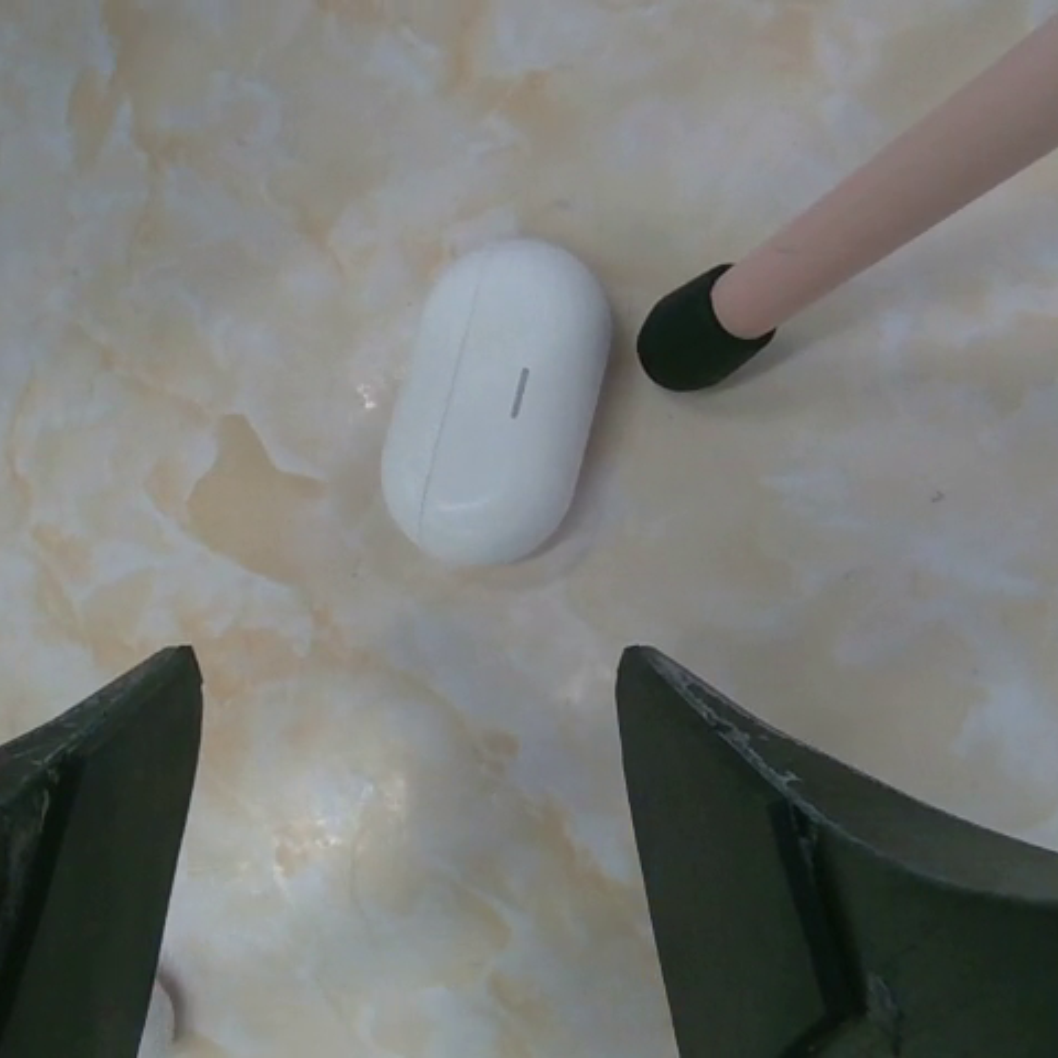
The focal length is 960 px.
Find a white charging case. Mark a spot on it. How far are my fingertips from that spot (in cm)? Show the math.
Where the fingertips would meet: at (409, 667), depth ≈ 14.9 cm
White charging case: at (494, 406), depth ≈ 18.3 cm
Forward = object depth - fingertip depth = 18.3 - 14.9 = 3.4 cm
Right of the fingertips ≈ 1.5 cm
Down from the fingertips ≈ -4.5 cm
Distance = sqrt(forward^2 + right^2 + down^2) = sqrt(3.4^2 + 1.5^2 + (-4.5)^2) = 5.8 cm
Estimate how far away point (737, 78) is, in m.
0.20
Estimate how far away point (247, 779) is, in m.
0.21
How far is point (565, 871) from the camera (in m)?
0.19
